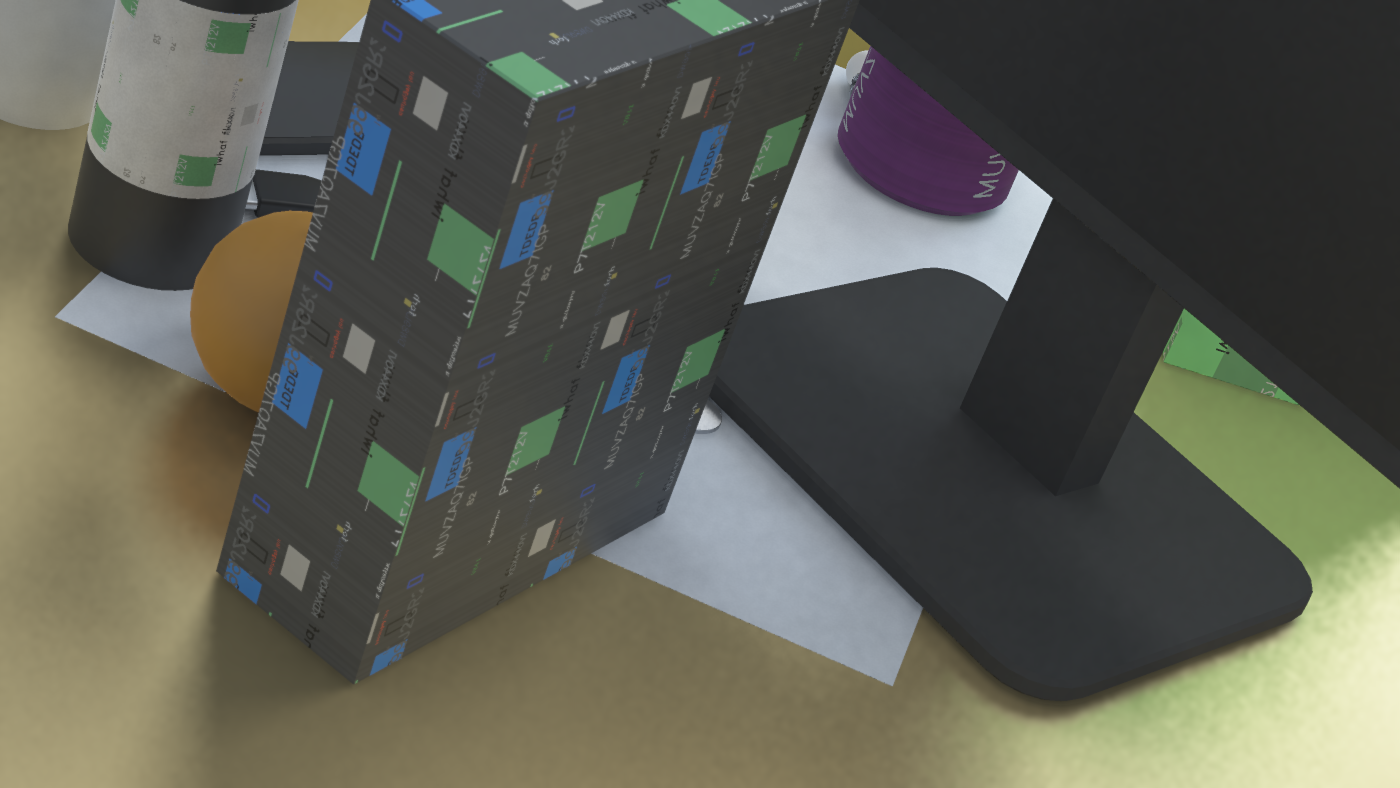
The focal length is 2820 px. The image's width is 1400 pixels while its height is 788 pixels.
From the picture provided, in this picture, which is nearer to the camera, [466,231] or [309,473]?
[466,231]

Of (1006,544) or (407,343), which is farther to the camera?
(1006,544)

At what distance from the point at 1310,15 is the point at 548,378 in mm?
281

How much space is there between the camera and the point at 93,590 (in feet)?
2.846

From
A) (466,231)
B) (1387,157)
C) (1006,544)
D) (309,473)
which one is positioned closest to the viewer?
(466,231)

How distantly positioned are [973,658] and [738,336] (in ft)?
0.563

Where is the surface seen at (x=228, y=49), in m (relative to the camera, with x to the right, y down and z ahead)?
(-0.159, -0.116, 0.950)

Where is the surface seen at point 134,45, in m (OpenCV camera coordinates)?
(-0.191, -0.118, 0.955)

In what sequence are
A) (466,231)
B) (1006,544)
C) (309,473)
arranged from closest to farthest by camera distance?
(466,231)
(309,473)
(1006,544)

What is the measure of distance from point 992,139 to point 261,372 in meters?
0.286

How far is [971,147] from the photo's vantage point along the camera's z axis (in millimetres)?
1198

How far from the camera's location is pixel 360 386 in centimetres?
82.5

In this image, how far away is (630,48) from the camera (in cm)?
79.0

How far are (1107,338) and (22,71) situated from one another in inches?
16.20

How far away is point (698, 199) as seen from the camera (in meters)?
0.864

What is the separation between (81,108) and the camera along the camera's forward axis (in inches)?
41.99

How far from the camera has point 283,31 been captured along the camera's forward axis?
3.164 feet

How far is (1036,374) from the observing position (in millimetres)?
1051

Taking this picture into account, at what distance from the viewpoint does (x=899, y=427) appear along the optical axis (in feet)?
3.477

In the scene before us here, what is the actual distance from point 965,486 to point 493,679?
0.229m

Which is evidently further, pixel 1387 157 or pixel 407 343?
pixel 1387 157

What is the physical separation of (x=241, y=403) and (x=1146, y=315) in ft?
1.055

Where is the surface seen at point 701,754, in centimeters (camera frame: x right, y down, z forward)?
(0.0, 11.4, 89.2)
